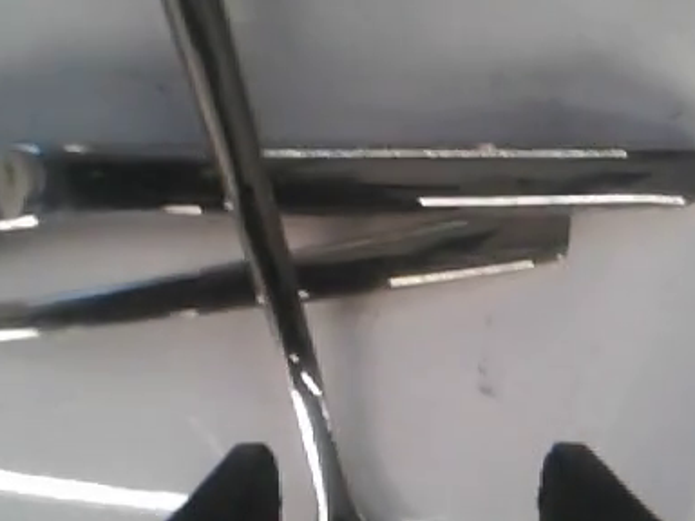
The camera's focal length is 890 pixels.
**Question:** So how far away from us is the steel table knife @ x=475, y=165 in this picture? Reply in plain English.
**Answer:** That's 140 mm.

**Question:** Estimate how far from the lens point x=138, y=404 is. Reply in plain English.
**Answer:** Estimated at 139 mm.

**Question:** Which is the more distant of point x=645, y=255 and point x=37, y=317? Reply in plain English.
**Answer:** That's point x=645, y=255.

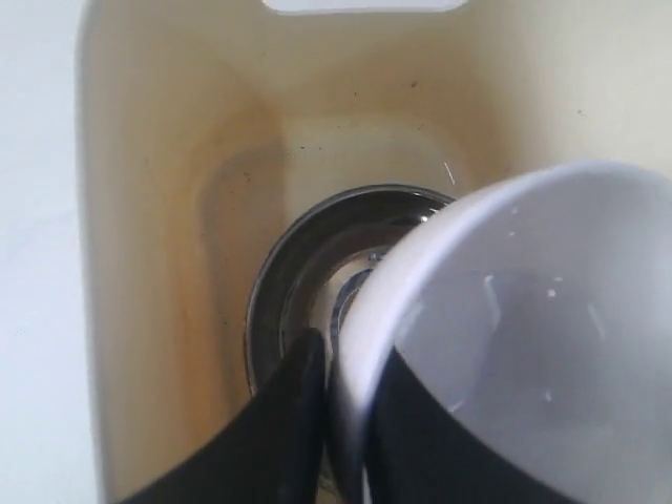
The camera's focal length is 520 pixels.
**Question:** So how far away from us is the white bowl @ x=525, y=316 in this picture? Reply in plain English.
**Answer:** That's 156 mm.

**Question:** Estimate how far from the lens point x=66, y=396 is. Reply in plain English.
**Answer:** Estimated at 237 mm.

**Question:** Which is the more distant of point x=153, y=293 and point x=588, y=471? Reply in plain English.
**Answer:** That's point x=153, y=293.

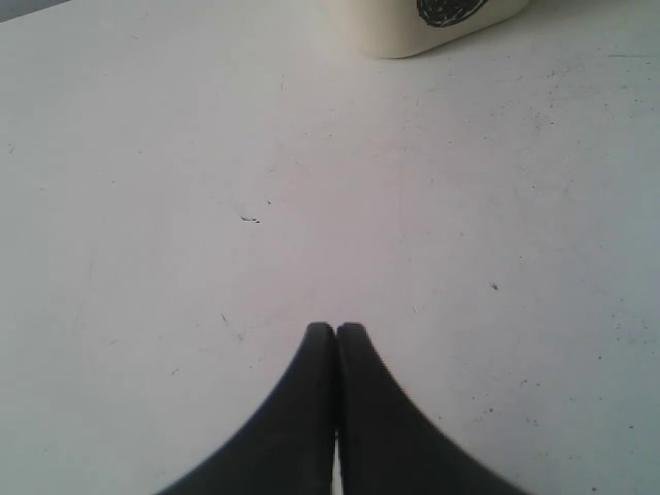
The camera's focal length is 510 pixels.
**Question:** So how far away from us is the circle bin @ x=423, y=23 in this picture? Reply in plain English.
**Answer:** That's 354 mm.

**Question:** Estimate how far from the lens point x=366, y=298 is. Reply in plain English.
**Answer:** Estimated at 255 mm.

**Question:** Which is the more distant of point x=573, y=90 and point x=283, y=397? Reply in plain English.
**Answer:** That's point x=573, y=90.

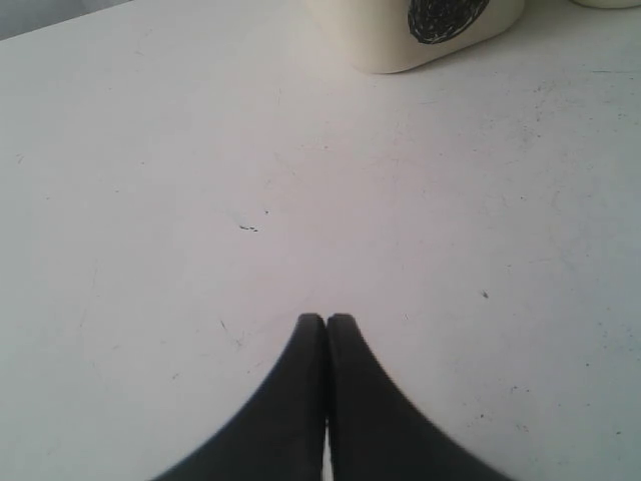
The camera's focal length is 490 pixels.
**Question:** So how far away from us is point x=404, y=146 in this picture? Reply in plain English.
**Answer:** That's 334 mm.

**Question:** Estimate how far from the lens the circle bin @ x=421, y=31 is. Reply in plain English.
**Answer:** Estimated at 355 mm.

**Question:** Which is the more distant of point x=232, y=460 and point x=398, y=374? Reply in plain English.
**Answer:** That's point x=398, y=374.

